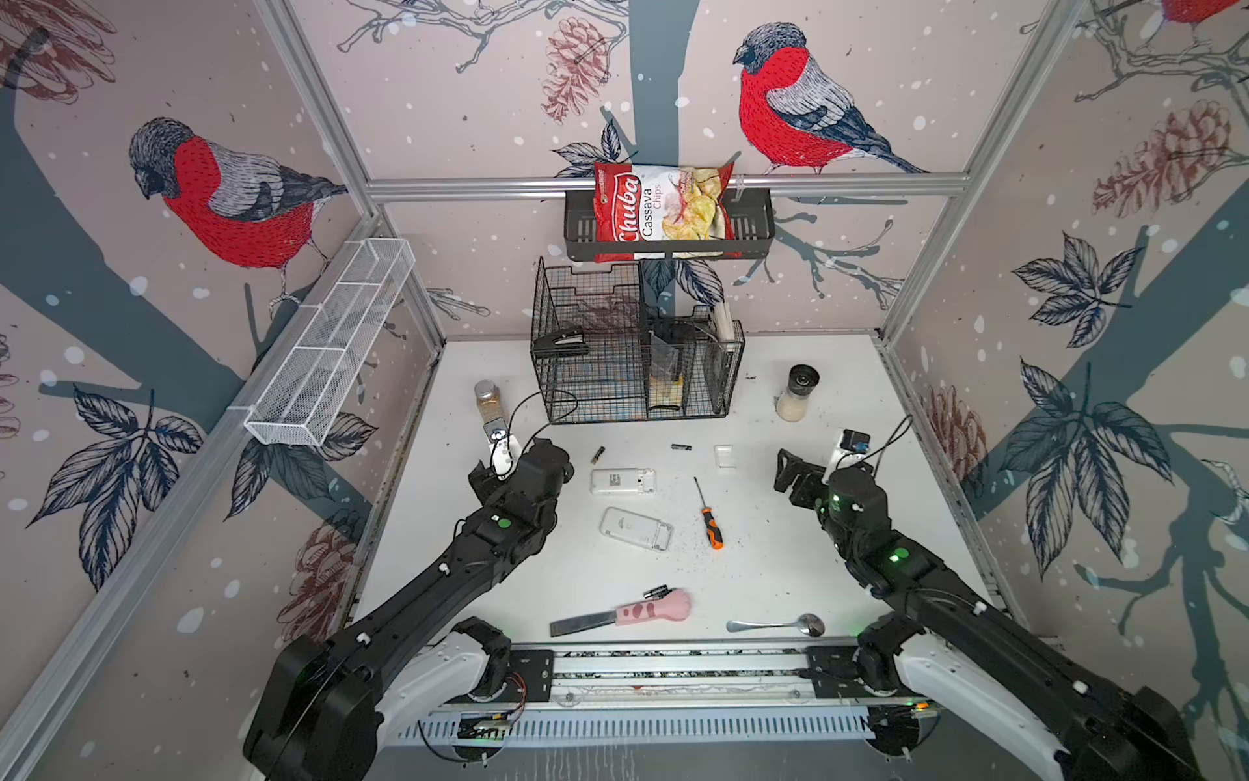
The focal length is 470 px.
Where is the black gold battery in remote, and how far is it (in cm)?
(659, 592), 82.4 cm
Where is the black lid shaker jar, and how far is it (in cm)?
(802, 379), 99.2 cm
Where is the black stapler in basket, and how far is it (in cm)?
(562, 343), 90.2 cm
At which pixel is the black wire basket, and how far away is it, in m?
(592, 351), 0.890 m
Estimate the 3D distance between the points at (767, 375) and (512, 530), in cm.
75.8
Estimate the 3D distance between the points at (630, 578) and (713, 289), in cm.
70.3
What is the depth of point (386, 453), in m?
1.068
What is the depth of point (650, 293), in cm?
118.6
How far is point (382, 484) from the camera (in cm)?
102.5
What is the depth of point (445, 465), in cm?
100.2
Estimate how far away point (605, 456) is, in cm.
100.7
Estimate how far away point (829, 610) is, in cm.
81.2
